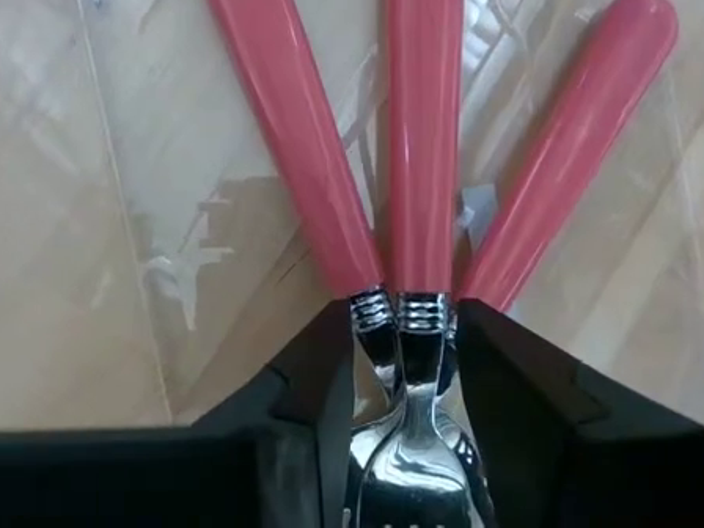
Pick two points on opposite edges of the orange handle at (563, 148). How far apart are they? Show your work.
Actual span ≈ 1.7 cm
Edges: (538, 133), (597, 168)
Span in the image = √((597 − 538)² + (168 − 133)²) = 69 px
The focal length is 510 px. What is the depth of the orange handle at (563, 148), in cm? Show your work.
Depth = focal length × actual span ÷ span in the image = 510 × 1.7 ÷ 69 = 12.6 cm
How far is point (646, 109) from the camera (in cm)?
14.0
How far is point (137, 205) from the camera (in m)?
0.117
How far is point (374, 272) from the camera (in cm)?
11.8
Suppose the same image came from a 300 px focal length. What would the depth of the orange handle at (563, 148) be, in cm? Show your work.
Depth = focal length × actual span ÷ span in the image = 300 × 1.7 ÷ 69 = 7.4 cm
